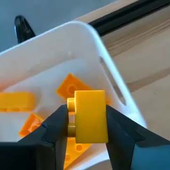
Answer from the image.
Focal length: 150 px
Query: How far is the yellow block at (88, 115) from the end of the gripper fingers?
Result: Something like 2.0 centimetres.
